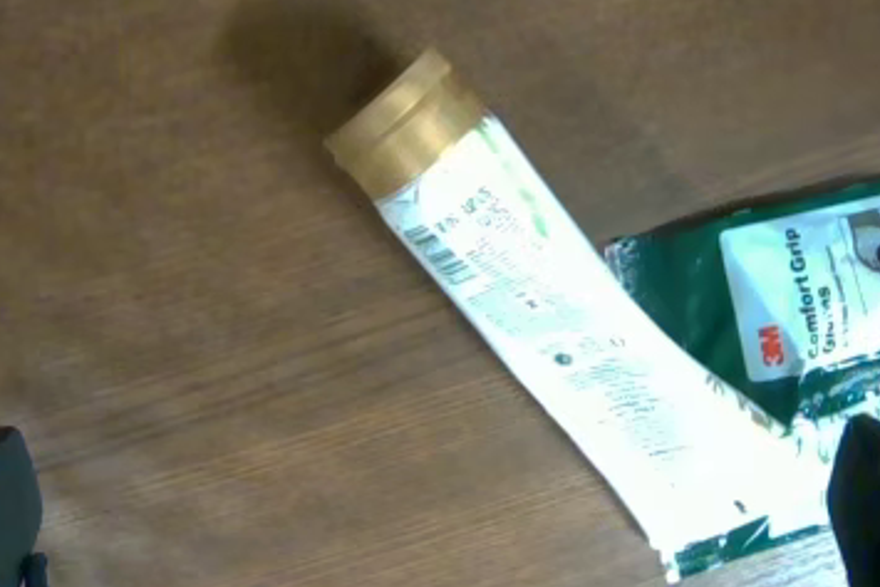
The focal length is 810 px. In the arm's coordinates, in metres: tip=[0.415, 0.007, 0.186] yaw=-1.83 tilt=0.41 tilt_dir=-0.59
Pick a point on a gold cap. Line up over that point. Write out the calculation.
Gold cap: at (422, 112)
Spot straight below the gripper: (360, 239)
Gap right in the picture ≈ 0.016 m
Gap up in the picture ≈ 0.045 m
Picture right, in the arm's axes = (cos(yaw), sin(yaw)) = (cos(-1.83), sin(-1.83)) = (-0.256, -0.967)
Picture up, in the arm's axes = (-sin(yaw), cos(yaw)) = (0.967, -0.256)
Move = gap right * picture right + gap up * picture up = 0.016 * (-0.256, -0.967) + 0.045 * (0.967, -0.256) = (0.039, -0.027) m
Goal = tip + move = (0.415, 0.007) + (0.039, -0.027) = (0.454, -0.020) m
Distance to move = sqrt(0.039^2 + (-0.027)^2) = 0.047 m
Lined up before the move (within 0.02 m)? 0.047 >= 0.02, so no
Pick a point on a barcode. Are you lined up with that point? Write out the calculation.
Barcode: at (449, 268)
Spot straight below the gripper: (360, 239)
Gap right in the picture ≈ 0.026 m
Gap up in the picture ≈ -0.004 m
Picture right, in the arm's axes = (cos(yaw), sin(yaw)) = (cos(-1.83), sin(-1.83)) = (-0.256, -0.967)
Picture up, in the arm's axes = (-sin(yaw), cos(yaw)) = (0.967, -0.256)
Move = gap right * picture right + gap up * picture up = 0.026 * (-0.256, -0.967) + (-0.004) * (0.967, -0.256) = (-0.011, -0.024) m
Goal = tip + move = (0.415, 0.007) + (-0.011, -0.024) = (0.404, -0.017) m
Distance to move = sqrt((-0.011)^2 + (-0.024)^2) = 0.026 m
Lined up (within 0.02 m)? 0.026 >= 0.02, so no
